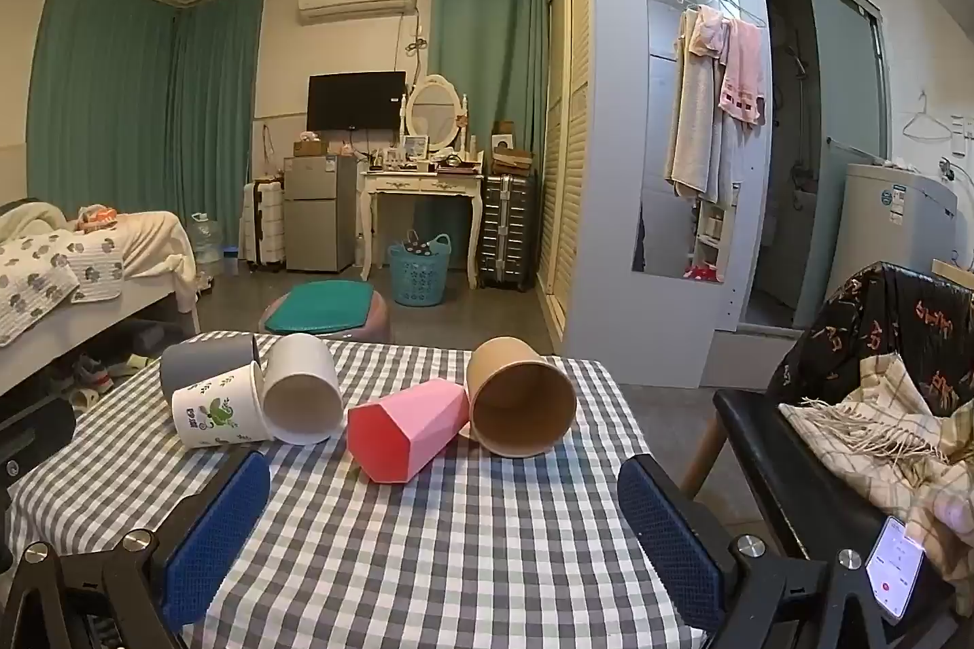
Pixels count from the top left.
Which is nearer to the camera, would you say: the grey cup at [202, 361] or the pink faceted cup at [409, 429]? pink faceted cup
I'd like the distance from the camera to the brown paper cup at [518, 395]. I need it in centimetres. 39.6
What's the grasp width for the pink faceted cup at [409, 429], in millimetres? 60
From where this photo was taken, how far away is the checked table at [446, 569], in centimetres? 23.1
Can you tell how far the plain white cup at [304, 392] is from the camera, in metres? 0.331
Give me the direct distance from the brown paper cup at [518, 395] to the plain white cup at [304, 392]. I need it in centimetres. 19.8
